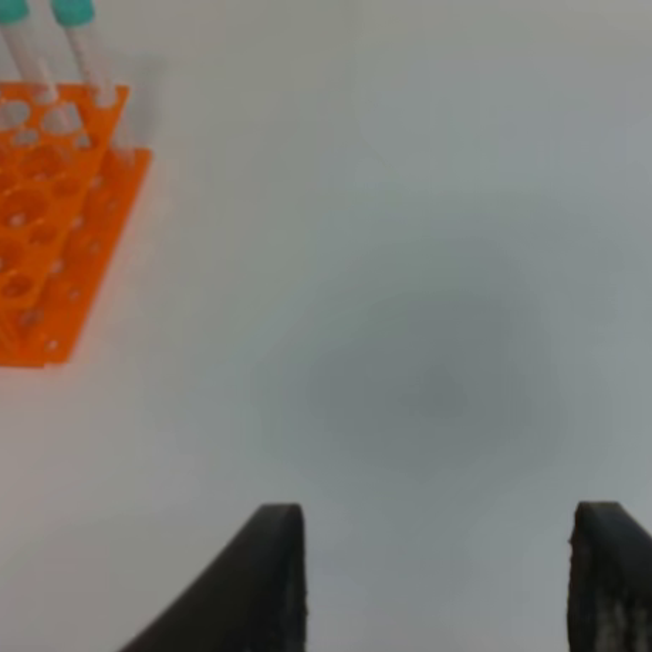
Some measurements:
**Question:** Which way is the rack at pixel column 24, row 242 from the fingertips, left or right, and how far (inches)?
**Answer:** left by 7.3 inches

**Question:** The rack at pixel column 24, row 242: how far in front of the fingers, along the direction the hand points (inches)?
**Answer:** 12.9 inches

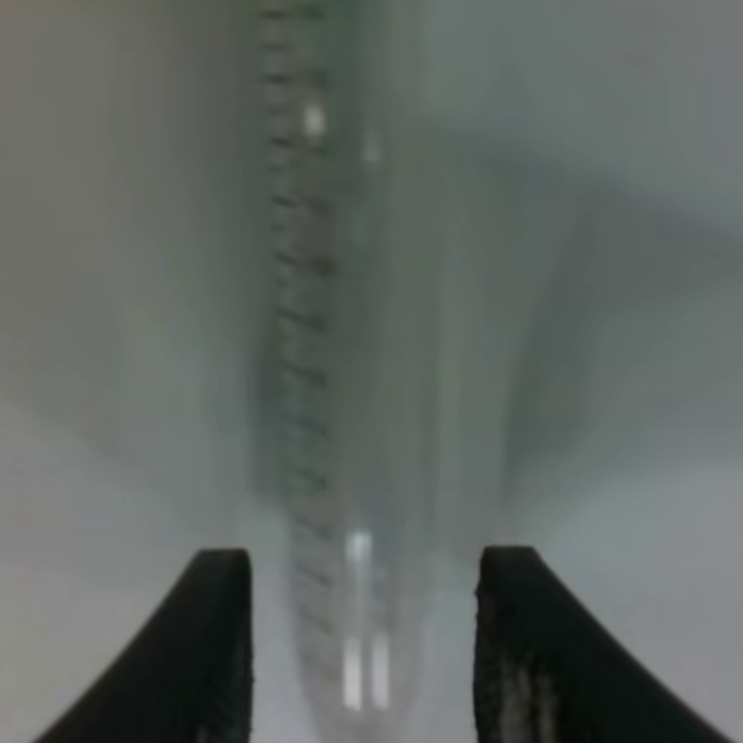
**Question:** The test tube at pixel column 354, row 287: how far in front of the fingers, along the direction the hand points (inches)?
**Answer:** 0.8 inches

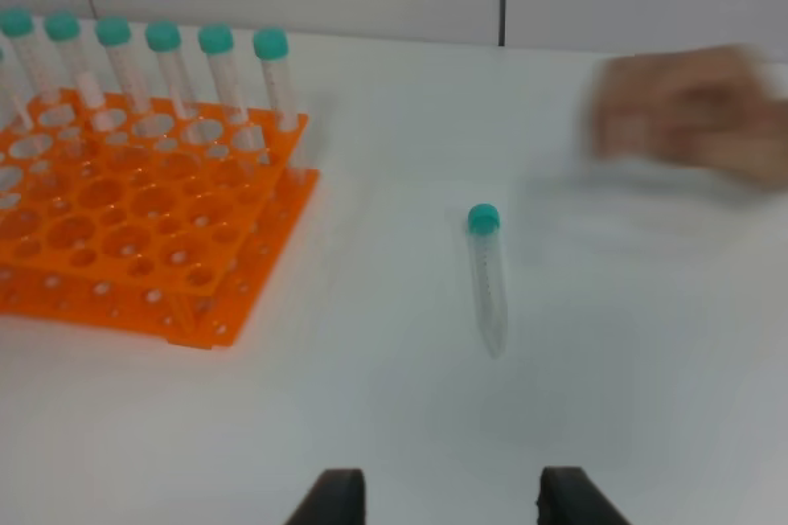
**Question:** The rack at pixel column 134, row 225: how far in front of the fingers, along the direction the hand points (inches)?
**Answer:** 14.4 inches

